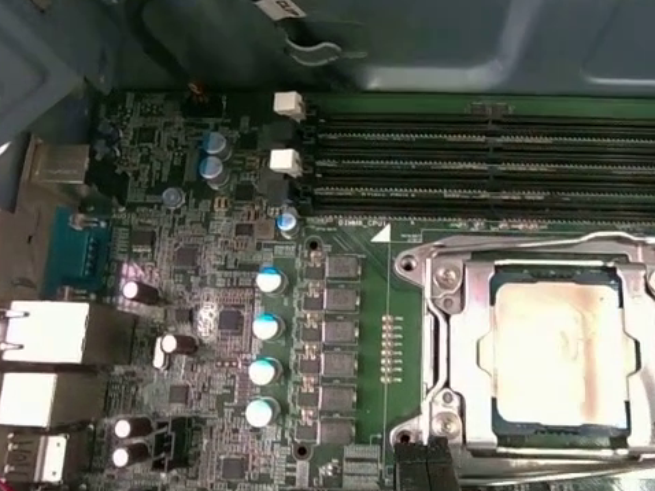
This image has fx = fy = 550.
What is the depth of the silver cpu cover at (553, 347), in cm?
17.2
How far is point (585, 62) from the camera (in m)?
0.177
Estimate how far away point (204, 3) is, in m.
0.151
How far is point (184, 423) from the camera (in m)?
0.171
